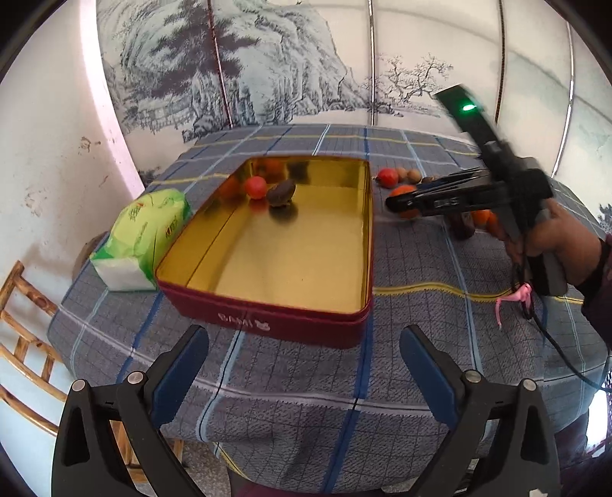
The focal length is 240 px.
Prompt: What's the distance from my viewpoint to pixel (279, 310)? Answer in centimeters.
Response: That's 14.8 cm.

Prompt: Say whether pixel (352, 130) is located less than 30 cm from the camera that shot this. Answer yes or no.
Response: No.

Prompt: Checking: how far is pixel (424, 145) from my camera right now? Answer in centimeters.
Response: That's 47.7 cm.

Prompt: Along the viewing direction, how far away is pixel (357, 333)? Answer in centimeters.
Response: I'd estimate 15.8 cm.

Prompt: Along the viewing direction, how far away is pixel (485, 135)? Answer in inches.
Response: 4.8 in, roughly.

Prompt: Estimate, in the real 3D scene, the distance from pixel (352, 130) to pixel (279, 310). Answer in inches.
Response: Around 22.3 in, point to point.

